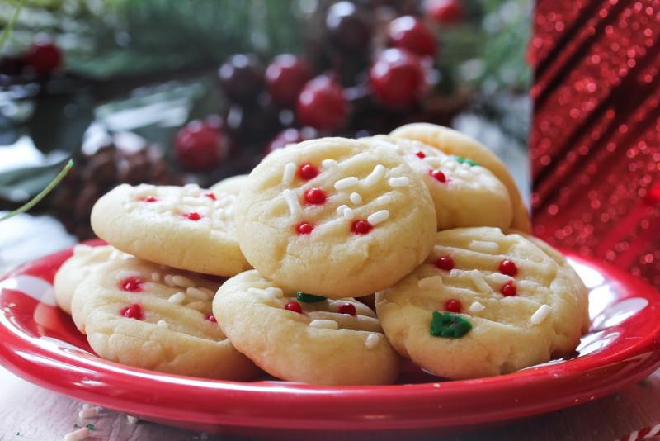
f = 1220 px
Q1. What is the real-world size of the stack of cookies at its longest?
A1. 120 mm

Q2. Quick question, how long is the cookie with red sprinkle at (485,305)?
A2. 47 mm

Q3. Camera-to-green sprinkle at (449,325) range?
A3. 273 mm

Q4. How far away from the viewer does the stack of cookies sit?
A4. 275 mm

